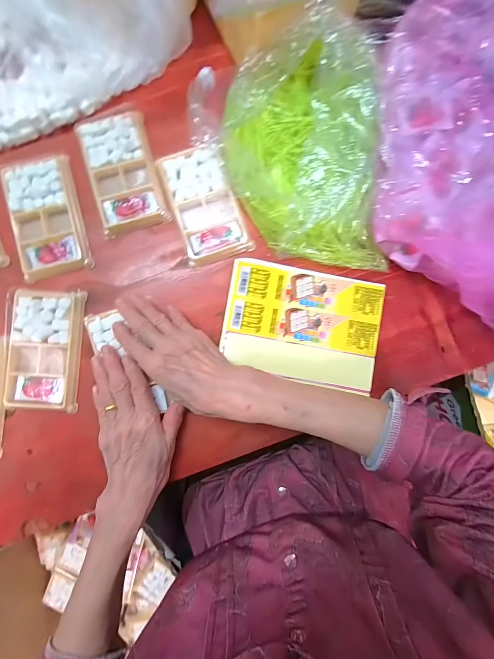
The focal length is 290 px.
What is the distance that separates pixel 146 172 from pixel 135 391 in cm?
25.2

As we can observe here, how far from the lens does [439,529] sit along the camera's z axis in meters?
0.21

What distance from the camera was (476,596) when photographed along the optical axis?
0.19m

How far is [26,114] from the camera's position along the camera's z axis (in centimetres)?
32.2

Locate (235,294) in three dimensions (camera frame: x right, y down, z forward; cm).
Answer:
(-1.4, -4.1, 33.2)

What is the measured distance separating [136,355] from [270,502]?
0.754 ft

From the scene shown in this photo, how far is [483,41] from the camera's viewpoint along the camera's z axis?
0.885 ft

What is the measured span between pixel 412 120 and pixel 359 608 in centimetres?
42.1

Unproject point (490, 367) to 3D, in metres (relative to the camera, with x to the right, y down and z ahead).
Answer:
(0.445, 0.070, 0.523)

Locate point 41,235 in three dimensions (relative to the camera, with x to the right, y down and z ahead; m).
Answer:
(-0.237, -0.109, 0.329)

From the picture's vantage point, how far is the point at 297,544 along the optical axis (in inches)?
10.67

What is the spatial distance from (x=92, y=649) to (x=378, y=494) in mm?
329

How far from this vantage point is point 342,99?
0.29m

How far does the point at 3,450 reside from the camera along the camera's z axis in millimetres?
324

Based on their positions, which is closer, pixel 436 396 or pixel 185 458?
pixel 185 458

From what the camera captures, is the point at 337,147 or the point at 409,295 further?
the point at 409,295

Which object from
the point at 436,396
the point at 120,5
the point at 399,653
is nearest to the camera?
the point at 399,653

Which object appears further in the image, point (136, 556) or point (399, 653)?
point (136, 556)

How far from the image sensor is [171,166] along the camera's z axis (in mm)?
333

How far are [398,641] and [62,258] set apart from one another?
1.443 feet

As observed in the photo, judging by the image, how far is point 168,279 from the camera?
0.33 metres

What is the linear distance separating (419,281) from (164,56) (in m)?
0.37

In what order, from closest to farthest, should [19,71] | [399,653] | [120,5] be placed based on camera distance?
[399,653] → [120,5] → [19,71]
